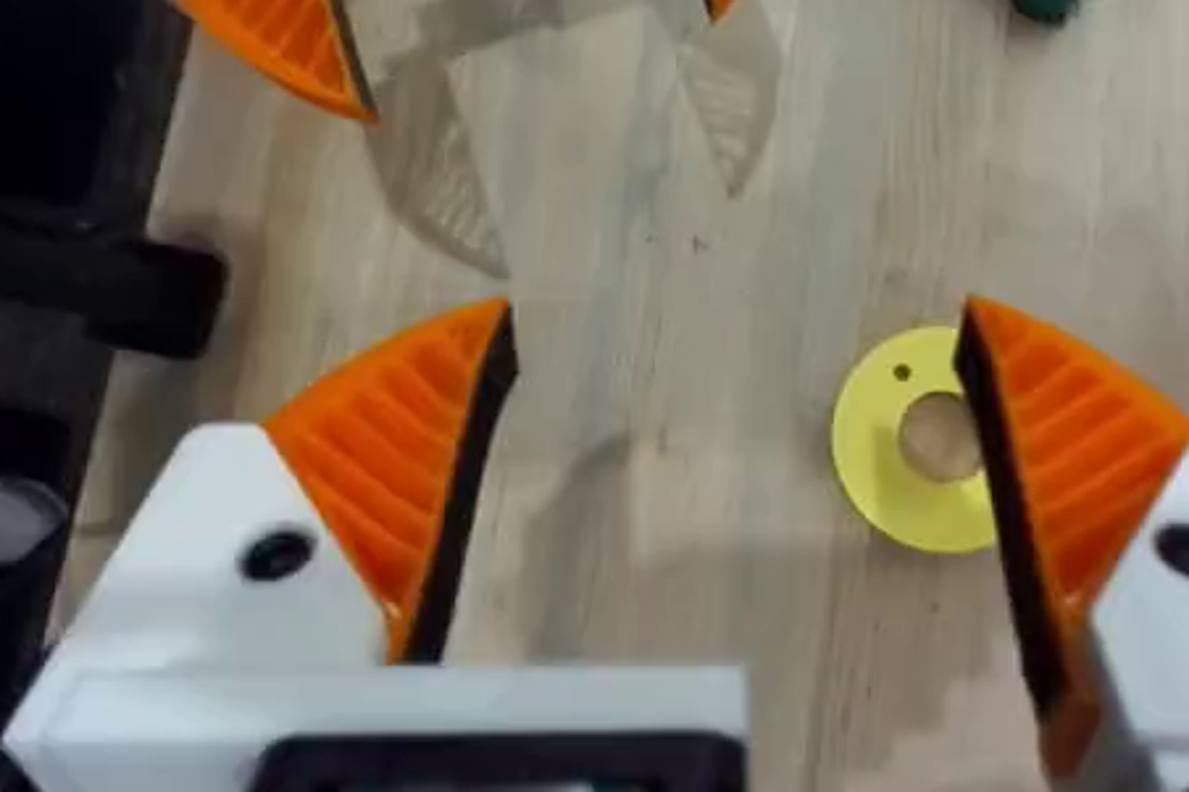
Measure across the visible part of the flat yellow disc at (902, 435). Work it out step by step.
Actual size: about 8.2 cm
Edges: (884, 343), (925, 550)
Size in the image = sqrt((925 - 884)^2 + (550 - 343)^2) = 211 px
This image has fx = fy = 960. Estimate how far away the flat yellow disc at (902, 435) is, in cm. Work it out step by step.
Distance from the camera = focal length * actual size / size in the image = 960 * 8.2 / 211 = 37.3 cm
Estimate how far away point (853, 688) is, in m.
0.380
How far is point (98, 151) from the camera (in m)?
1.263
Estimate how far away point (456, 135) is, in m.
0.422
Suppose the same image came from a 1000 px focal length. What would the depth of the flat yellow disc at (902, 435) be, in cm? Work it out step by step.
Distance from the camera = focal length * actual size / size in the image = 1000 * 8.2 / 211 = 38.9 cm
